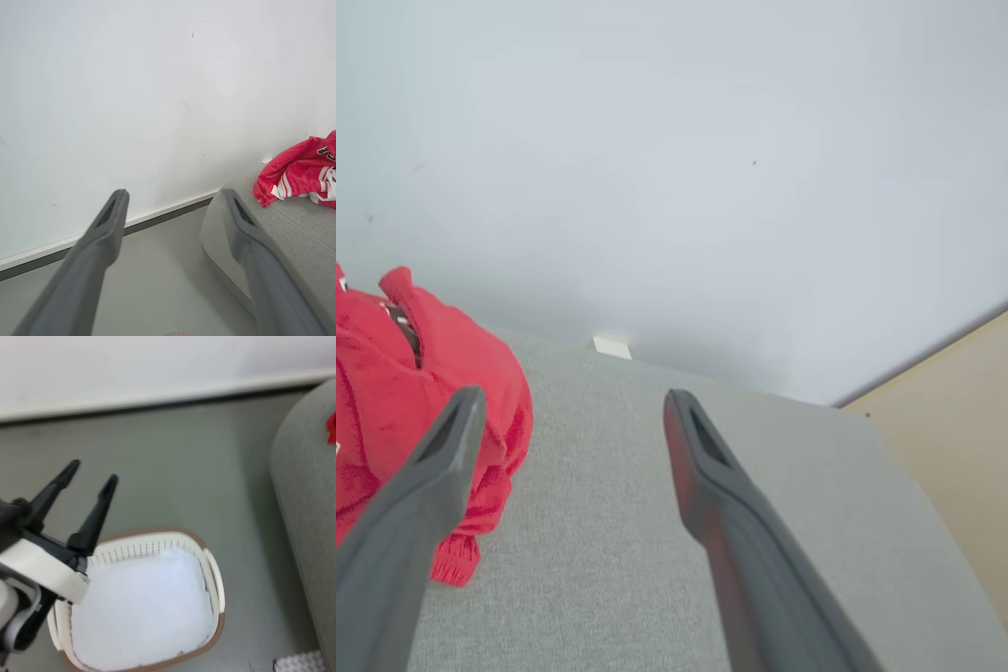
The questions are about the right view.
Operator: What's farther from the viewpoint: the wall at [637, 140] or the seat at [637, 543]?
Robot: the wall
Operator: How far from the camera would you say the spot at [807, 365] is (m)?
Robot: about 0.81 meters
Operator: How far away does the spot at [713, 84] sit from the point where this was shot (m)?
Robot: about 0.47 meters
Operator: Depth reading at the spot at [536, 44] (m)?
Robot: about 0.41 meters
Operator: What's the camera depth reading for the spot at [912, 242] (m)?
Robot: about 0.66 meters
